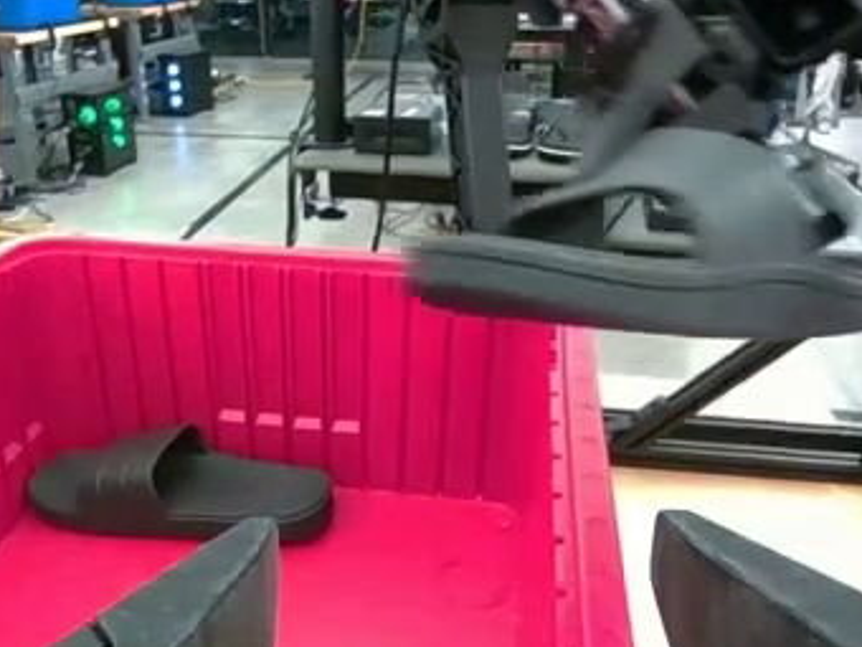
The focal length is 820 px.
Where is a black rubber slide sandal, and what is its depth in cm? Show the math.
Location: (153, 488)
Edges: (34, 477), (330, 485)
Apparent size = √((330 - 34)² + (485 - 477)²) = 296 px
Real size ≈ 23.4 cm
Distance = focal length × real size / apparent size = 820 × 23.4 / 296 = 64.8 cm
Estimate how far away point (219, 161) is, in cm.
501.0
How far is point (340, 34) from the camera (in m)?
1.14
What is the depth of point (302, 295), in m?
0.62
